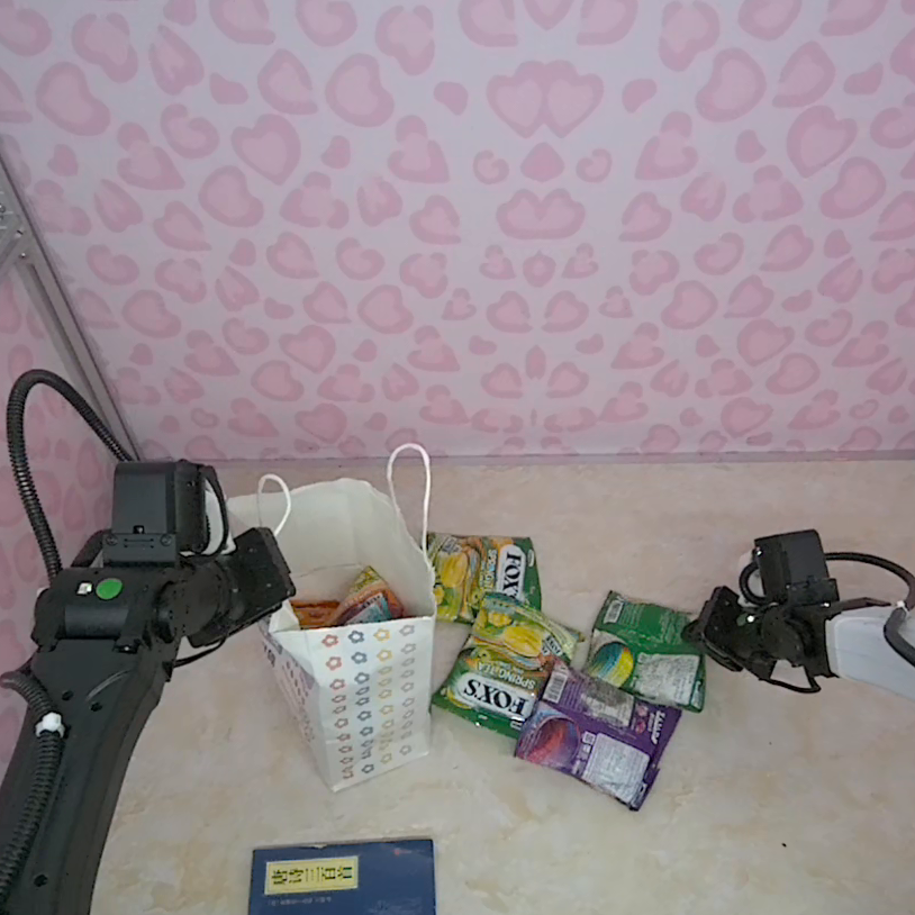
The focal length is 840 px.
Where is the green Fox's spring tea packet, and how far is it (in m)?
(494, 682), 0.973 m
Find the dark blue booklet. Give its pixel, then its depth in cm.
(360, 897), 83.4 cm
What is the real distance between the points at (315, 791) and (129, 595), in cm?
47.1
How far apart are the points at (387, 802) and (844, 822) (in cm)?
49.0
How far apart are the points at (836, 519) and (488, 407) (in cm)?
51.8
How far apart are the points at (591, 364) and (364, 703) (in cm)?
57.8
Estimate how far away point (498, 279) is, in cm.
104.4
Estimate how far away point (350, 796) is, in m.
0.913
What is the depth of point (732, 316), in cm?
109.1
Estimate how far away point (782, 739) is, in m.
0.955
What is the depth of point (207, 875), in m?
0.856
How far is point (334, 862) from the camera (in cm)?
84.6
